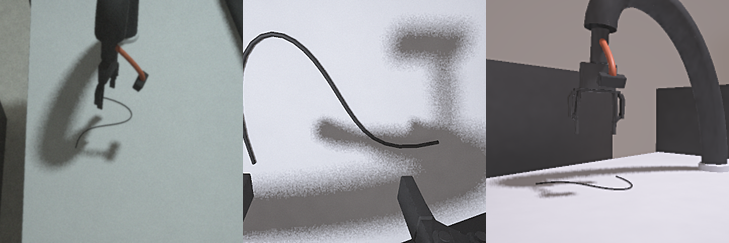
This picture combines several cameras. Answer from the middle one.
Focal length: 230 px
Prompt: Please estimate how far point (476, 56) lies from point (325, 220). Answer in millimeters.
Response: Point (476, 56) and point (325, 220) are 259 millimeters apart.

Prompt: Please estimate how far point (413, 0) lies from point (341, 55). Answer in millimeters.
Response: Point (413, 0) and point (341, 55) are 74 millimeters apart.

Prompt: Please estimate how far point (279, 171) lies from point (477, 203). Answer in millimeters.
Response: Point (279, 171) and point (477, 203) are 265 millimeters apart.

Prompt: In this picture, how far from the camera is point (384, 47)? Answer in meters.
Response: Point (384, 47) sits 0.215 meters from the camera.

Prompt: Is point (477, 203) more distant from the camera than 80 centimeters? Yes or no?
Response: No

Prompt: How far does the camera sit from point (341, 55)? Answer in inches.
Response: From where the picture was taken, point (341, 55) is about 8.3 inches away.

